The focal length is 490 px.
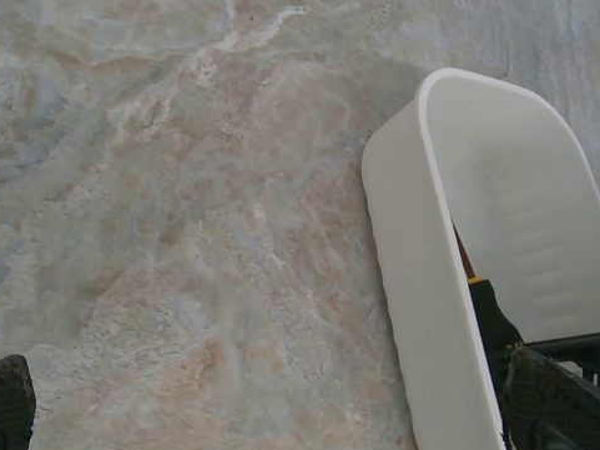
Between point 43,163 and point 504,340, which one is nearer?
point 43,163

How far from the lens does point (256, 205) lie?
263 millimetres

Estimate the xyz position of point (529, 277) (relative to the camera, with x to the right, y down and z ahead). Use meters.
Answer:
(0.164, 0.037, 0.365)

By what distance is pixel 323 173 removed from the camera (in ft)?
0.976

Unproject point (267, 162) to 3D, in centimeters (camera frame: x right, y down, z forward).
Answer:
(-1.9, -3.5, 27.6)

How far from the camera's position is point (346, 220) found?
29.6cm

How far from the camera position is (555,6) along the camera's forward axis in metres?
0.591

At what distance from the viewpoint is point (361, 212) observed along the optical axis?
0.999 feet

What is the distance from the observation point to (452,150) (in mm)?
367

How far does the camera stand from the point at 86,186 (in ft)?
0.701

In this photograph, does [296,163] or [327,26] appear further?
[327,26]

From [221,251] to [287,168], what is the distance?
0.225 feet

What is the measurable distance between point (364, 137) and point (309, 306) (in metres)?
0.127

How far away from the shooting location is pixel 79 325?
195 mm

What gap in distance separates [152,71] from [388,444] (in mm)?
233

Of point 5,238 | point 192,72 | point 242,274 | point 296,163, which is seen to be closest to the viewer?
point 5,238

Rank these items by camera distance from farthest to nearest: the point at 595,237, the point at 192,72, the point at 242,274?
1. the point at 595,237
2. the point at 192,72
3. the point at 242,274

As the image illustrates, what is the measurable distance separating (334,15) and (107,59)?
181mm

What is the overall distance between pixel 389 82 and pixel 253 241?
0.592 ft

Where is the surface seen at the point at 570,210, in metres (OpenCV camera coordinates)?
(0.185, -0.011, 0.347)

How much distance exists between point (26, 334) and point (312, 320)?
0.137 metres

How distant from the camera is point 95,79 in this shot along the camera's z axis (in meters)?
0.232

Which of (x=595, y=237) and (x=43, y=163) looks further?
(x=595, y=237)
